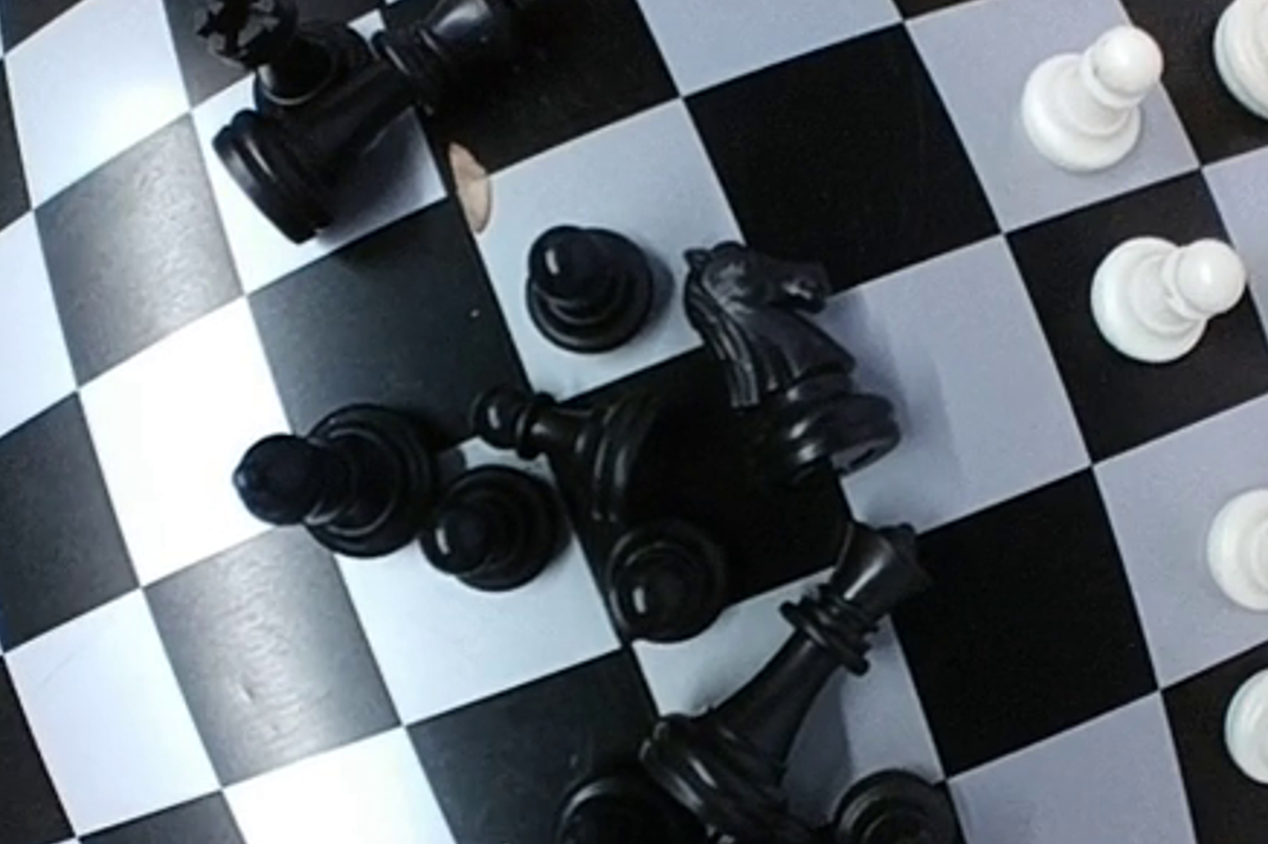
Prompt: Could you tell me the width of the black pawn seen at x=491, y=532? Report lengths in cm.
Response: 1.6 centimeters

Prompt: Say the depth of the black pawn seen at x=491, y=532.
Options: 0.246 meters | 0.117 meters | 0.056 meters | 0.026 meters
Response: 0.117 meters

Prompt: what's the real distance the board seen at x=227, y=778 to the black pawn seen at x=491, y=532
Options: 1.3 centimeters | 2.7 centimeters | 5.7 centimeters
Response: 5.7 centimeters

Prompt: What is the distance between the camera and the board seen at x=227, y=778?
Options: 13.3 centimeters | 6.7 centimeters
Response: 13.3 centimeters

